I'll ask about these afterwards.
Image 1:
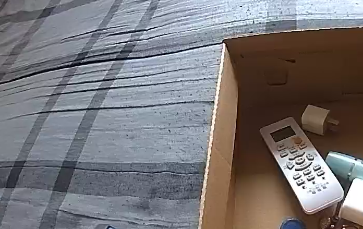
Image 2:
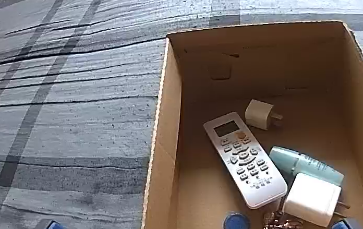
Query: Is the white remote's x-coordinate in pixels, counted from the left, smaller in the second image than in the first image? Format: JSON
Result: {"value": "yes"}
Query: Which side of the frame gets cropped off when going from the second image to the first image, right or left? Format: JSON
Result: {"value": "right"}
